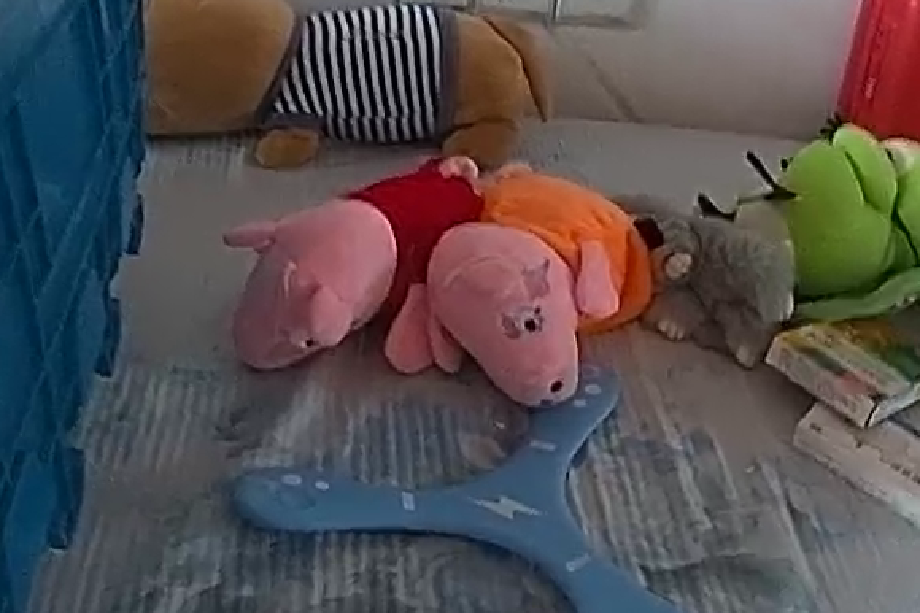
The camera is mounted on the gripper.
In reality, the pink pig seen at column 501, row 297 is 9.7 cm wide.
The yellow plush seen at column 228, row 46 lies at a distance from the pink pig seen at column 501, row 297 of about 38.5 cm.
